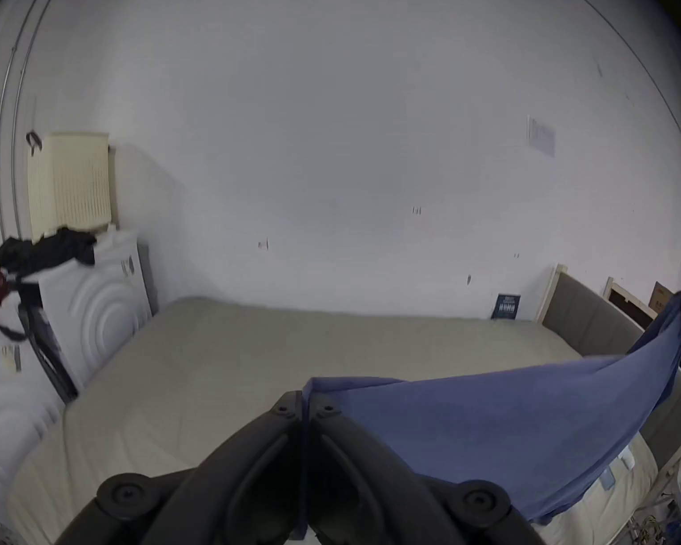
the beige-green mattress at (250, 362) camera distance: 71.4 cm
distance from camera to the point at (316, 272): 109.9 cm
depth to the point at (440, 132): 91.5 cm
depth to the point at (196, 254): 104.2 cm
farther object (the point at (94, 351) | the point at (527, 260)): The point at (527, 260)
